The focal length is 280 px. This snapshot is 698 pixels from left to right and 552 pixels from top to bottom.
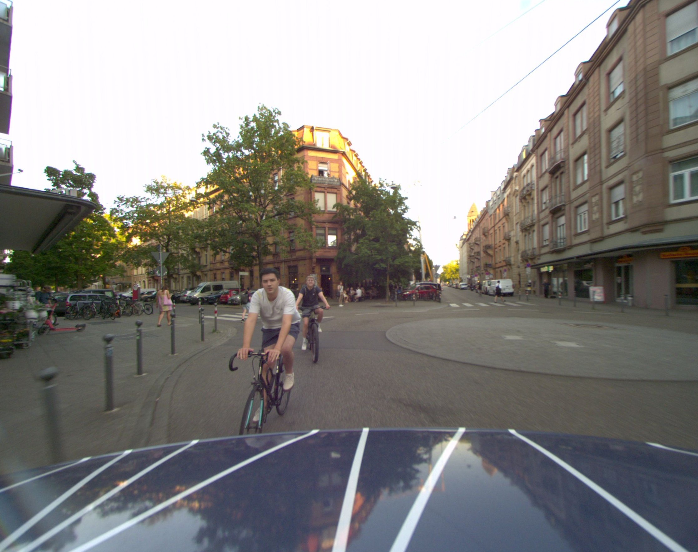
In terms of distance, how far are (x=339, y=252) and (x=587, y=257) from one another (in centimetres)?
1897

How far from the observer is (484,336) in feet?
24.4

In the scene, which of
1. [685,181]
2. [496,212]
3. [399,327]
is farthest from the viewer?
[496,212]

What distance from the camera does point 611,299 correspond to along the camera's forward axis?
1685 centimetres

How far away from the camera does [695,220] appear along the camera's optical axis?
12.0 meters

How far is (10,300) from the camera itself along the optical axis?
23.9ft

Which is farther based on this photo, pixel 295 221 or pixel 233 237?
pixel 295 221

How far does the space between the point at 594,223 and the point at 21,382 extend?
26.2 m

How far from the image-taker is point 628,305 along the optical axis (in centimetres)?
1436

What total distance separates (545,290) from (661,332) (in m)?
18.4

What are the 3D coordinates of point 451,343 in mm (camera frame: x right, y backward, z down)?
(2632, -6996, 1712)

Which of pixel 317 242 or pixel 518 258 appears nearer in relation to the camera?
pixel 317 242

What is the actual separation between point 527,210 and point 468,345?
105 ft

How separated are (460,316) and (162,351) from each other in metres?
12.0

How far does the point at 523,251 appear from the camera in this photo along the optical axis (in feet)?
109

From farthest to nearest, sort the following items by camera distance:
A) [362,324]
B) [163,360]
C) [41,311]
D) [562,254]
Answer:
[562,254] → [362,324] → [41,311] → [163,360]

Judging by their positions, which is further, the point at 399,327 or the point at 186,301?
the point at 186,301

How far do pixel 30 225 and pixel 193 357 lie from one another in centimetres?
679

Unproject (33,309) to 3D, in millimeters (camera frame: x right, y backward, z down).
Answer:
(-7794, -7562, 841)

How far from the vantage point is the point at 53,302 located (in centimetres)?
1004

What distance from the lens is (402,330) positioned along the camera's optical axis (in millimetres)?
9351

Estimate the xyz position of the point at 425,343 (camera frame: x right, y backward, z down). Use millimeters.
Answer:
(1993, -7134, 1740)

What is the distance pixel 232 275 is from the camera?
40.5m
